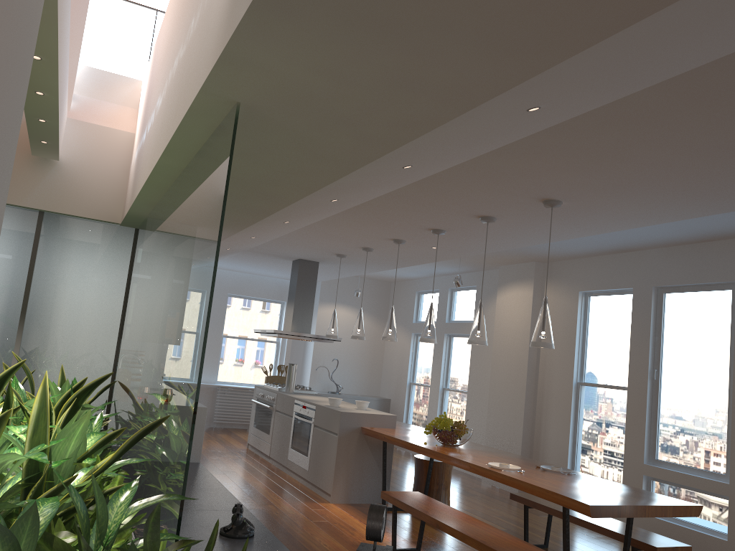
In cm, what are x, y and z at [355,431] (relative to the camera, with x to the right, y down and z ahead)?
(-11, 147, 598)

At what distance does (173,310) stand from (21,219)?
9.82ft

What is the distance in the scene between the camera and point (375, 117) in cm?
247

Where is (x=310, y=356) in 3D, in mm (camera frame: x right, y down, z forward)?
(-942, 1345, 10506)

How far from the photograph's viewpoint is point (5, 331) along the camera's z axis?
204 inches

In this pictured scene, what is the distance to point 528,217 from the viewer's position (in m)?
4.79

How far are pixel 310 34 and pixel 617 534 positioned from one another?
3830 mm

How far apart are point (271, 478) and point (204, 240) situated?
4.64 m

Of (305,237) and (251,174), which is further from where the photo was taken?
(305,237)

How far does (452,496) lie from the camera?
265 inches

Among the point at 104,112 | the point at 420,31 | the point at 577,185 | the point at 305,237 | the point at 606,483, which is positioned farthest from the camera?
the point at 305,237

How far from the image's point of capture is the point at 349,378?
35.1 feet

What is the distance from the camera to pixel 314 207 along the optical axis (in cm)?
456

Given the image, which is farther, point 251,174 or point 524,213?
point 524,213

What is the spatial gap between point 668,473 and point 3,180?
19.2ft

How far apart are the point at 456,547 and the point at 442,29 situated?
13.6 ft

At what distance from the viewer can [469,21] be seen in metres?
1.72

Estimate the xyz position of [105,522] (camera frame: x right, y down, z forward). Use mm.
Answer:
(-811, 766, 1972)

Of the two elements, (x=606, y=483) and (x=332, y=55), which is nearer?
(x=332, y=55)

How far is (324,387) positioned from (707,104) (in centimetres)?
853

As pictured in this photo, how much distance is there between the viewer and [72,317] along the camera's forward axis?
5407 millimetres

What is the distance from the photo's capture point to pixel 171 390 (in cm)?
280

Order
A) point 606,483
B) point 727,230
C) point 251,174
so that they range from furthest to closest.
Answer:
point 727,230 > point 606,483 > point 251,174
